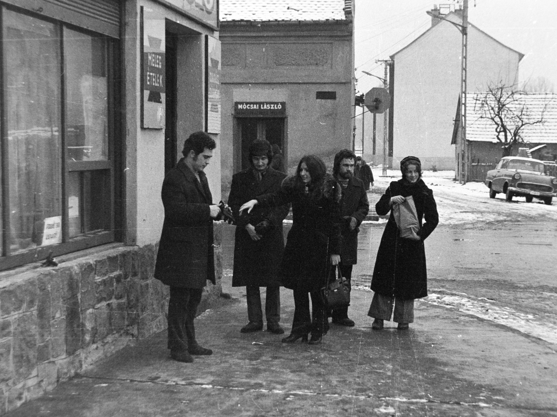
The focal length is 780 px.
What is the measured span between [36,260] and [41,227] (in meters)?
0.25

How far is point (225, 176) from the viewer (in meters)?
24.0

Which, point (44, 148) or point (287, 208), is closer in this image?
point (44, 148)

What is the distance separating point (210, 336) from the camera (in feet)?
22.8

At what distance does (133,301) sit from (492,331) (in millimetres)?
3457

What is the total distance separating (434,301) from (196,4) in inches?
171

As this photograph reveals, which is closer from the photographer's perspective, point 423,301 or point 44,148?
point 44,148

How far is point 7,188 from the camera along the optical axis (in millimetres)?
4917

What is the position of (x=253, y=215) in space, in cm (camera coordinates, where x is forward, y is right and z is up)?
(695, -22, -7)

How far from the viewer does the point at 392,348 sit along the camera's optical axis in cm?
671

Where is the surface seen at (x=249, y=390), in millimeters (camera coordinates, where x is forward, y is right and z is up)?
(5235, -196, -1228)

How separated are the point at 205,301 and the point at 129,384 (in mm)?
2798

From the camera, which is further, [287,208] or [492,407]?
[287,208]

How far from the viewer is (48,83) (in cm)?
542

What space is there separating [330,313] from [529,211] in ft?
57.6

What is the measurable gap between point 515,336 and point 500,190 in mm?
22400

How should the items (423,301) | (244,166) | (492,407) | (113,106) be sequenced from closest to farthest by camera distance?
(492,407), (113,106), (423,301), (244,166)

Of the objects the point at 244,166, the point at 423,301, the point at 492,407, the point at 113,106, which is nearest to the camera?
the point at 492,407

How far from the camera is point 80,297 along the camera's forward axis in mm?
5434

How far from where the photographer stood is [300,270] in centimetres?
652

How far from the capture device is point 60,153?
5.61 meters

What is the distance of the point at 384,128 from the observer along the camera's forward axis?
5515cm

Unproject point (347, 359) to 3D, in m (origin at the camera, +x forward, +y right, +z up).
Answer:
(6.22, 0.56, -1.21)
